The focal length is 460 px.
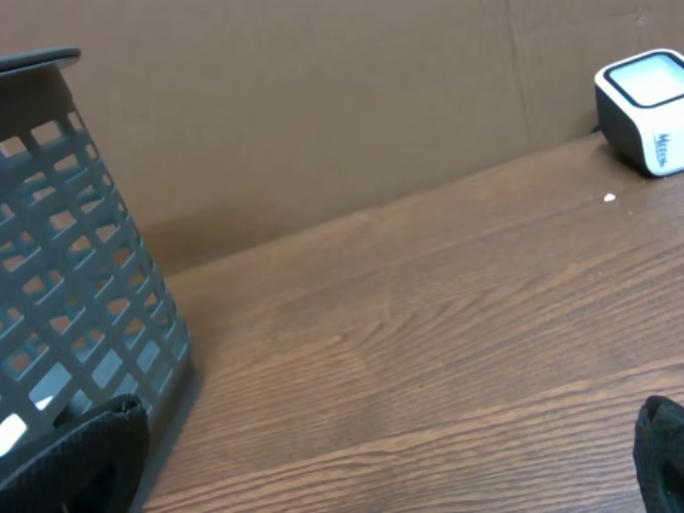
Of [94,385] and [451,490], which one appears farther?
[94,385]

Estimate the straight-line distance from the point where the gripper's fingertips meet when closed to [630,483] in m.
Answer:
0.199

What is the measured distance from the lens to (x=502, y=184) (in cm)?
53.8

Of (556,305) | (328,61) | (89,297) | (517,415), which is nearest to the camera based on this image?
(517,415)

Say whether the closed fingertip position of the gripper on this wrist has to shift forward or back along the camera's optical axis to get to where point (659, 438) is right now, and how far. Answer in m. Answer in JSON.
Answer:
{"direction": "back", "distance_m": 0.019}

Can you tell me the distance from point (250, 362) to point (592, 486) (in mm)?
298

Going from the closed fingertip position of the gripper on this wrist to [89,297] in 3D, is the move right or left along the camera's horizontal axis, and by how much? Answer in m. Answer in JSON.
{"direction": "left", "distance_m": 0.170}

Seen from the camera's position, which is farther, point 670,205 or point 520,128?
point 520,128

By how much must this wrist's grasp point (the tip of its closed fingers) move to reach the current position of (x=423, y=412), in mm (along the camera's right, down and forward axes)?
(47, 71, 211)

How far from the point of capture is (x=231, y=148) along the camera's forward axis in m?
0.615

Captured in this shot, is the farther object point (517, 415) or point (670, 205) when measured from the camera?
point (670, 205)

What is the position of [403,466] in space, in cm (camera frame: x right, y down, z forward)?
(3.8, 12.8, 27.9)

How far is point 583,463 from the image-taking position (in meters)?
0.235

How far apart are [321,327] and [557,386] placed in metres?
0.221

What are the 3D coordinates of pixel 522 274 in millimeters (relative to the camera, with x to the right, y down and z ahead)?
(155, 15, 386)

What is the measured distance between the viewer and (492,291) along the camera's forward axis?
0.381 metres

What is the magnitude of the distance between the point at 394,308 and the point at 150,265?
0.679 ft

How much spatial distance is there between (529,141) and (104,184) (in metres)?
0.484

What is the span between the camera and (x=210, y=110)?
593mm

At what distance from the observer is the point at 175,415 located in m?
0.391

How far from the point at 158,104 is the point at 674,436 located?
24.85 inches

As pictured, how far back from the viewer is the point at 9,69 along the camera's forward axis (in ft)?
0.902

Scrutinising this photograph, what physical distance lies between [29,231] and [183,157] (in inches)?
14.24

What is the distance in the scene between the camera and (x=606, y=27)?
511mm

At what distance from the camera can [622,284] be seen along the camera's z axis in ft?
1.075

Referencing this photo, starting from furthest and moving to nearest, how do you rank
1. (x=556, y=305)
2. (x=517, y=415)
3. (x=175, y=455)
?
1. (x=175, y=455)
2. (x=556, y=305)
3. (x=517, y=415)

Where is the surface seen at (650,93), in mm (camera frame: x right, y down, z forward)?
(299, -159, 420)
